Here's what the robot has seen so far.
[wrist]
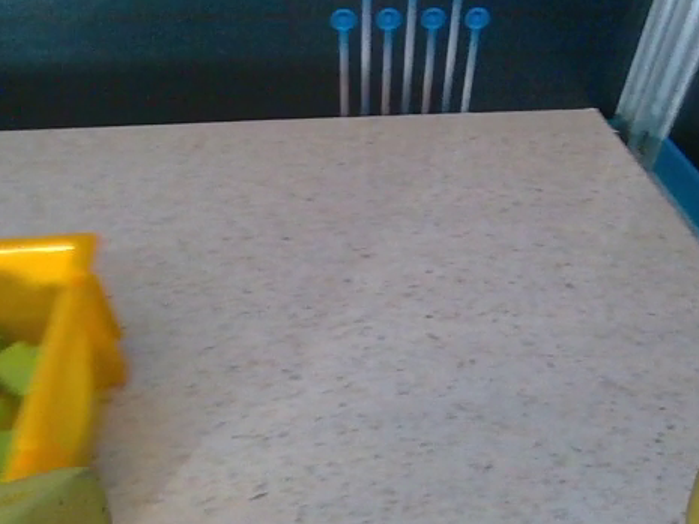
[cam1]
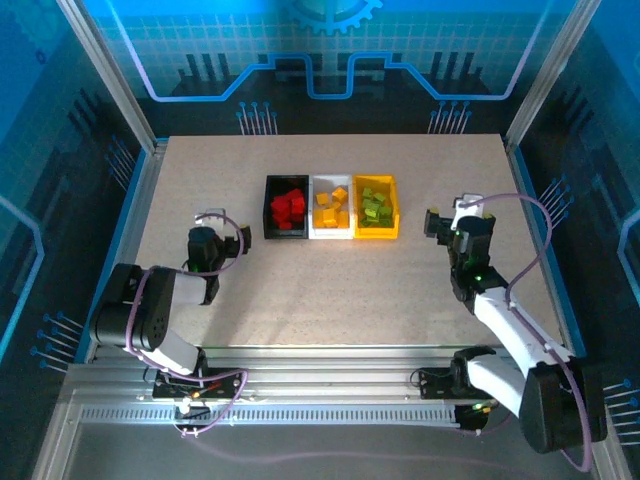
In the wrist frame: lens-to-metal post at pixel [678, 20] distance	47.9cm
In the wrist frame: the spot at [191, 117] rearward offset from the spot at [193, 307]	15.7cm
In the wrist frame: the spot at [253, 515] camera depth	27.1cm
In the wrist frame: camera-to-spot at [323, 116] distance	53.4cm
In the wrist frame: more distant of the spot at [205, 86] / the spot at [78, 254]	the spot at [205, 86]
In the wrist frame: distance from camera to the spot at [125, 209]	43.8cm
